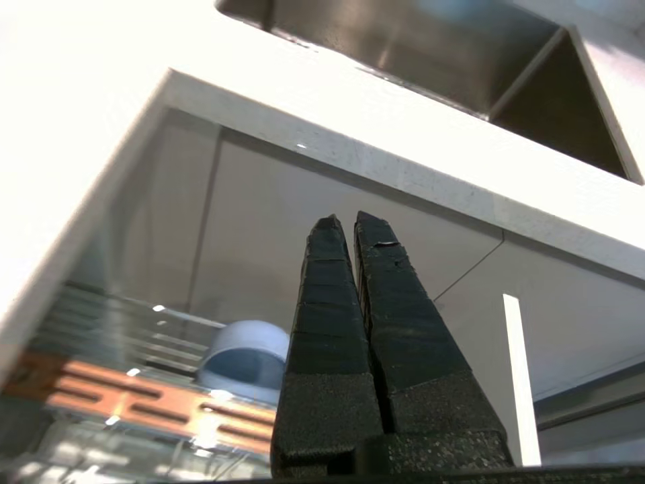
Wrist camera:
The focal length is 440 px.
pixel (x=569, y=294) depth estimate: 0.527 meters.
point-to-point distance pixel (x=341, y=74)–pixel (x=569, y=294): 0.369 meters.
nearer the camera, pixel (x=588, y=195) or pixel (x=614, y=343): Pixel (x=588, y=195).
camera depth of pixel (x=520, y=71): 0.839 meters.
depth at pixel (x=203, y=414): 0.477 meters.
